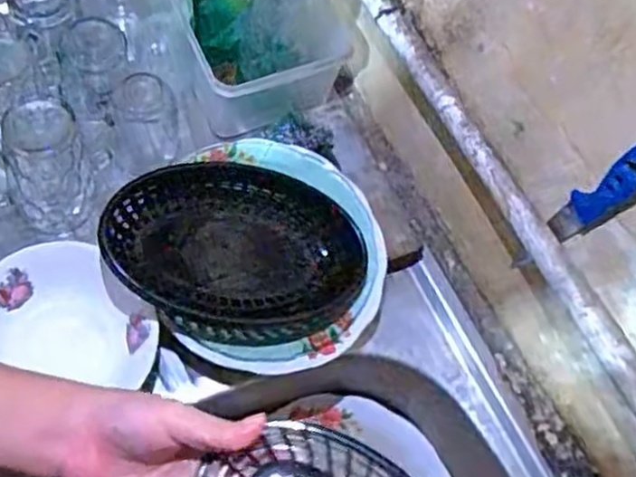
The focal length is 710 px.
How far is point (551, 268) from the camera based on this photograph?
546 mm

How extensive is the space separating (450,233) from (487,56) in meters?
0.187

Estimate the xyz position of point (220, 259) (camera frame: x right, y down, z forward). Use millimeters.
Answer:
(-84, 17, 595)

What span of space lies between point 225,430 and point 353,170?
0.334 metres

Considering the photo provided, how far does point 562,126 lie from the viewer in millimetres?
521

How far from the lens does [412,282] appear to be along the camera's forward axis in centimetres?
67.7

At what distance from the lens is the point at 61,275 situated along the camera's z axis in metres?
0.574

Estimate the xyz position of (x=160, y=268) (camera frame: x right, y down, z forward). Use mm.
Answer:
(-131, 24, 578)

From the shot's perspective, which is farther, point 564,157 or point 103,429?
point 564,157

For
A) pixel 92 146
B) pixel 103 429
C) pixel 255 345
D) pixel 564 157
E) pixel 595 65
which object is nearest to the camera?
pixel 103 429

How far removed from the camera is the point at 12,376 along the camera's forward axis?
1.312 feet

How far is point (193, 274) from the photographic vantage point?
0.587 m

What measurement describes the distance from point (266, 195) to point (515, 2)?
0.241 metres

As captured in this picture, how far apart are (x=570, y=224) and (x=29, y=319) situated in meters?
0.423

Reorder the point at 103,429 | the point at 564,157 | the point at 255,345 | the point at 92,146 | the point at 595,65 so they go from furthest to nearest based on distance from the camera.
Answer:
1. the point at 92,146
2. the point at 255,345
3. the point at 564,157
4. the point at 595,65
5. the point at 103,429

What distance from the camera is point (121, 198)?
556 millimetres

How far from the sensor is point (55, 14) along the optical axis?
0.648 metres

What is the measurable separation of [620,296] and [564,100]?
0.457 feet

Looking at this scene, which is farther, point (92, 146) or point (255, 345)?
point (92, 146)

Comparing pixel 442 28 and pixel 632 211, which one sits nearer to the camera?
pixel 632 211

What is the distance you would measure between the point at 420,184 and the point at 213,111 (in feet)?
0.688

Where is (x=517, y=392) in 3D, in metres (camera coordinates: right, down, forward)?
(0.161, 0.126, 0.646)

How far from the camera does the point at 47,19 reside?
25.39 inches
